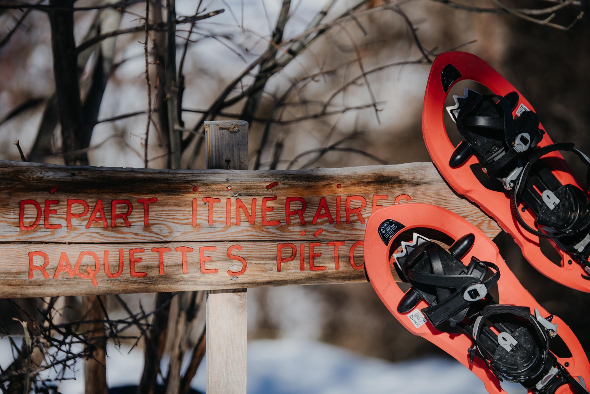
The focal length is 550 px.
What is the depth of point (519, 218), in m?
0.906
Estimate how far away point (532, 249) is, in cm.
92.1
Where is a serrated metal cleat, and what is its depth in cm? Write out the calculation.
Location: (409, 247)
Edges: (395, 261), (422, 235)
Span in pixels = √((422 − 395)² + (261 − 235)²) = 37 px
Actual span ≈ 5.9 cm
Distance = focal length × actual span ÷ span in pixels = 550 × 5.9 ÷ 37 = 87.7 cm
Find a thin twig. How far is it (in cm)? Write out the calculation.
Location: (143, 29)
Edges: (77, 46), (224, 10)
Span in pixels = √((224 − 77)² + (46 − 10)²) = 151 px
Actual span ≈ 29.3 cm
Distance = focal length × actual span ÷ span in pixels = 550 × 29.3 ÷ 151 = 106.7 cm
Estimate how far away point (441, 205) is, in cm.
91.5
